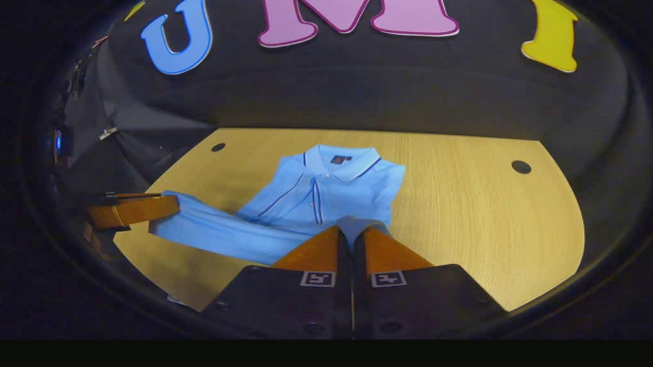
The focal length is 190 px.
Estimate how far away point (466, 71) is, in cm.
29.7
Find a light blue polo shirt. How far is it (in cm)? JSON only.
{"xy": [332, 183], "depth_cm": 40.1}
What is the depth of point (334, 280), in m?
0.069
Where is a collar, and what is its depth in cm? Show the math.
Position in the image: (358, 165)
Endpoints: (304, 161), (373, 165)
Size in the image = √((373 − 304)² + (165 − 161)²) = 69 px
True size ≈ 16.9 cm
Distance = focal length × true size / size in the image = 190 × 16.9 / 69 = 46.5 cm
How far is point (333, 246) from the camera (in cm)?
11.1
